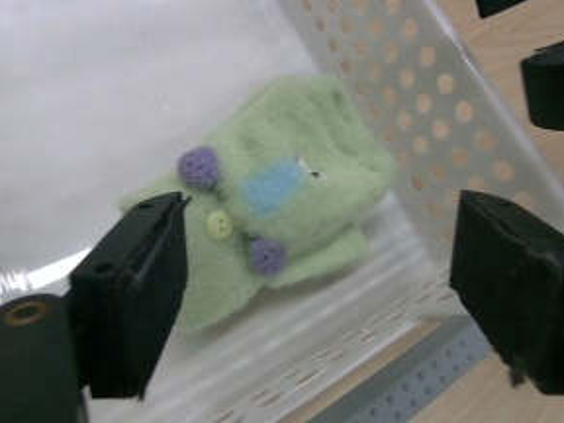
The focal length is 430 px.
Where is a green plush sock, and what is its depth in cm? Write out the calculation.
Pixel: (288, 171)
Edge pixels: (226, 122), (302, 278)
Span in pixels = sqrt((302 - 226)^2 + (278 - 122)^2) = 174 px
Real span: about 7.3 cm
Depth = focal length * real span / span in pixels = 430 * 7.3 / 174 = 18.0 cm
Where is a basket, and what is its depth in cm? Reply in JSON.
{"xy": [63, 61], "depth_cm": 21.0}
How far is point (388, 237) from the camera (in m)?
0.230
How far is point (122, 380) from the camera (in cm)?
6.8
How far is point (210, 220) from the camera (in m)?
0.161
